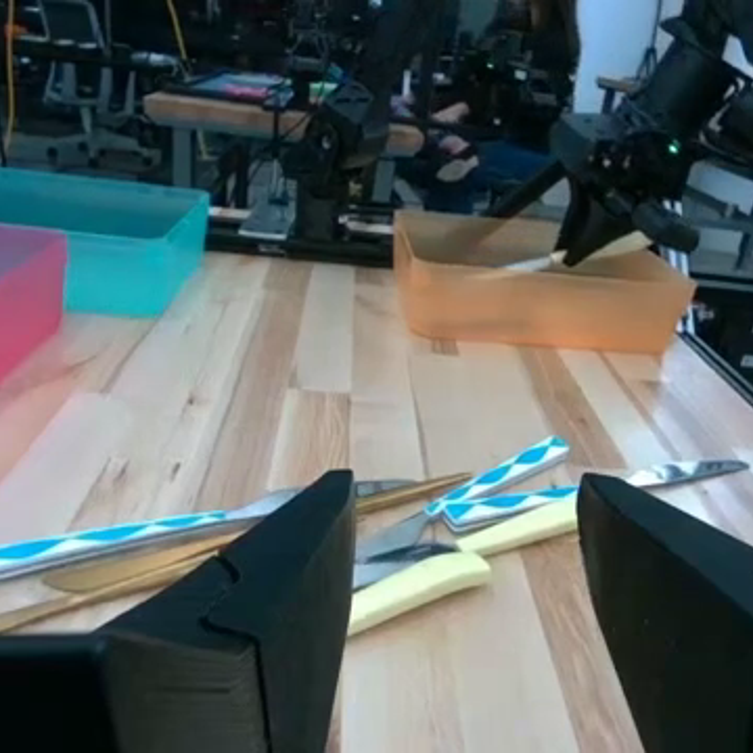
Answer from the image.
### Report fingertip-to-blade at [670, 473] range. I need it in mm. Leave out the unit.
346

